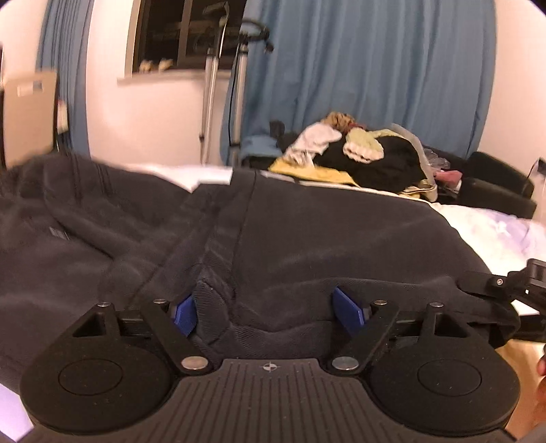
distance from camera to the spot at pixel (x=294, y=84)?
Judging by eye, the spot at pixel (x=294, y=84) is 1.19 m from the camera.
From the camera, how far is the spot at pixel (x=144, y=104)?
From the lens, the spot at pixel (x=144, y=104) is about 1.23 m away.
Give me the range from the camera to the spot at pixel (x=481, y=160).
The camera sees the spot at pixel (x=481, y=160) at a depth of 1.24 m.
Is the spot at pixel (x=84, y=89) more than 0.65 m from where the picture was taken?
Yes
